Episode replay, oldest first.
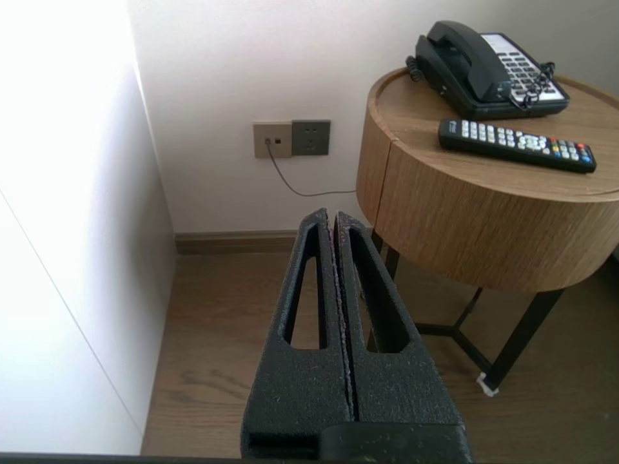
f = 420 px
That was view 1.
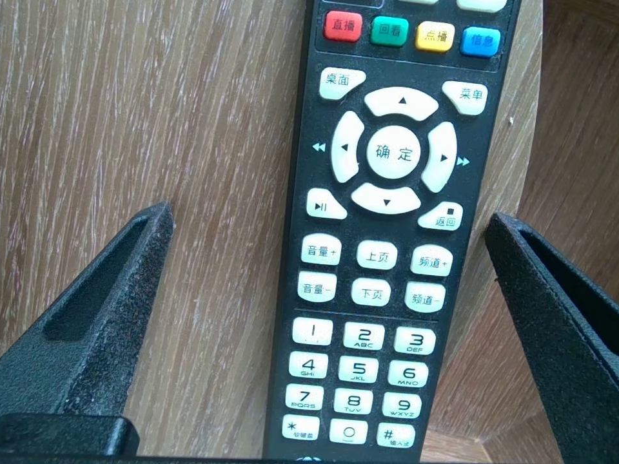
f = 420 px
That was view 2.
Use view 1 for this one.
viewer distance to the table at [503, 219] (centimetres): 47.6
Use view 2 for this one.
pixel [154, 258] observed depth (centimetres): 10.9
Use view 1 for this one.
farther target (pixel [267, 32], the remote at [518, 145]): pixel [267, 32]
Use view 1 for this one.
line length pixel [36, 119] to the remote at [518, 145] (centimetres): 53.7
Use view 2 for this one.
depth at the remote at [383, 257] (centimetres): 11.5
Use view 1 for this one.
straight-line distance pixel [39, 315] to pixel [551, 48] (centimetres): 99.6
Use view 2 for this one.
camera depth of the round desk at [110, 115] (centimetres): 12.1
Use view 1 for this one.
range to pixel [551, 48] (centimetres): 86.0
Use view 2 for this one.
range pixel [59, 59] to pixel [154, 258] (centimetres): 6.4
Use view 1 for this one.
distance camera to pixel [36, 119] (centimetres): 42.9
